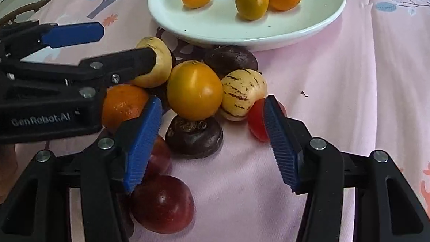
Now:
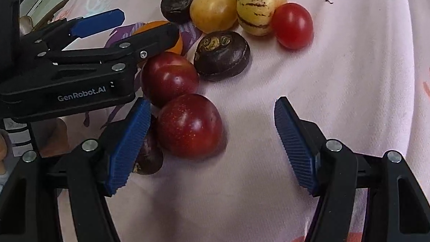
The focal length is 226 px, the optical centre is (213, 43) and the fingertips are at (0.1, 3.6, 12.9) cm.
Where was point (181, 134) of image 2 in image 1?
[155, 211]
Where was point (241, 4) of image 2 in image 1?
[222, 90]
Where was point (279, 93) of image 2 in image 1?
[248, 179]
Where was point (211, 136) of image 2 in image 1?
[184, 216]
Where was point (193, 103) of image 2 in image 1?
[168, 185]
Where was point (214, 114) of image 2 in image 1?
[188, 197]
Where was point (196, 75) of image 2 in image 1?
[168, 152]
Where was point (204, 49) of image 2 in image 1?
[178, 128]
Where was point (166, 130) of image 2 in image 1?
[141, 206]
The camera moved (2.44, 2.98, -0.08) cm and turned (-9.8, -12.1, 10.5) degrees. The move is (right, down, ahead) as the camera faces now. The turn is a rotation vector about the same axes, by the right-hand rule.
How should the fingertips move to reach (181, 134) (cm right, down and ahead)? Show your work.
Match in image 1: (155, 211)
Lens distortion: too large to triangulate
Depth ≈ 11.4 cm
Right of the camera ≈ -1.7 cm
Down from the camera ≈ 4.9 cm
Offset = (right, down, depth) − fingertips = (-1.7, 4.9, 11.4) − (0.1, 3.6, 12.9) = (-1.8, 1.3, -1.5) cm
Is that point where the fingertips would close? yes
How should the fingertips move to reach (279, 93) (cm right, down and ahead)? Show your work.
Match in image 1: (248, 179)
Lens distortion: too large to triangulate
Depth ≈ 13.5 cm
Right of the camera ≈ 4.1 cm
Down from the camera ≈ 3.1 cm
Offset = (right, down, depth) − fingertips = (4.1, 3.1, 13.5) − (0.1, 3.6, 12.9) = (4.0, -0.5, 0.6) cm
Is that point where the fingertips would close? maybe
